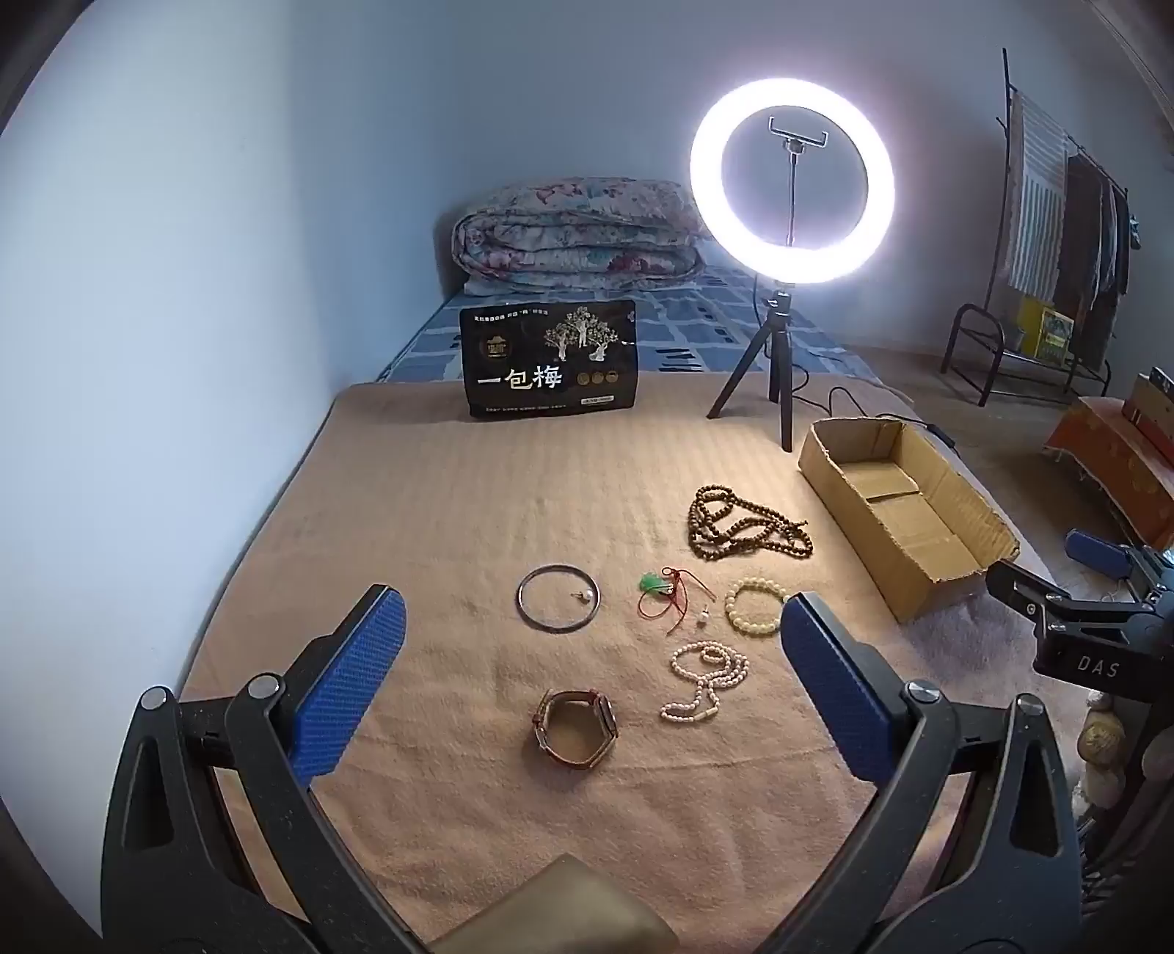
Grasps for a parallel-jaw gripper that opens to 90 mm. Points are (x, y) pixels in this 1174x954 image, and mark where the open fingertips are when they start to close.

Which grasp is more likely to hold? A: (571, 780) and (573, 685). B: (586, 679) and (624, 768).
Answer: A

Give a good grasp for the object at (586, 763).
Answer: [[519, 734], [632, 726]]

